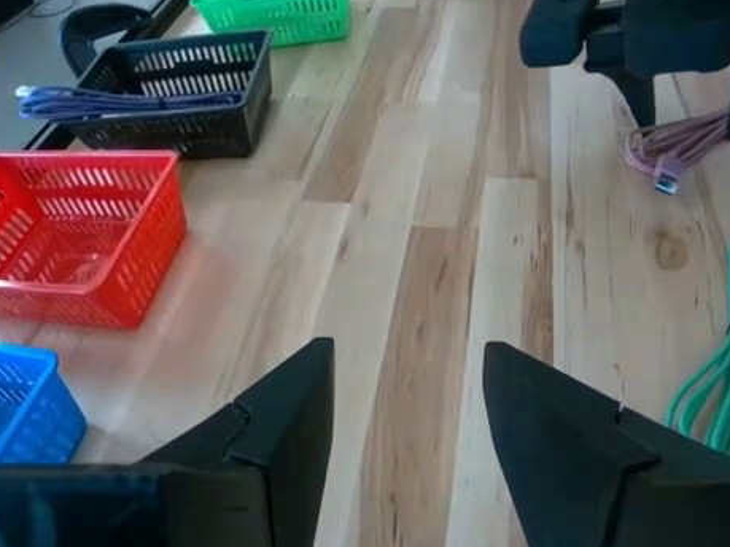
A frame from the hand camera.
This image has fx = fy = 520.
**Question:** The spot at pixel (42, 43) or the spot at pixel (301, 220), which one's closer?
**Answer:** The spot at pixel (301, 220).

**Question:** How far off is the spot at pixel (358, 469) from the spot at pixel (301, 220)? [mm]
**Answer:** 177 mm.

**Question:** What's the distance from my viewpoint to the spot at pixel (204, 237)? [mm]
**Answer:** 359 mm.

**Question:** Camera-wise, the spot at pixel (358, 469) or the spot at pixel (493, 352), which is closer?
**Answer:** The spot at pixel (493, 352).

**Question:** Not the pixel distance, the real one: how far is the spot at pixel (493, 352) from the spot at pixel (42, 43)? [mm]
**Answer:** 3447 mm.

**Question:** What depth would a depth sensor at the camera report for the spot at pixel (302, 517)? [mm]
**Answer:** 75 mm.

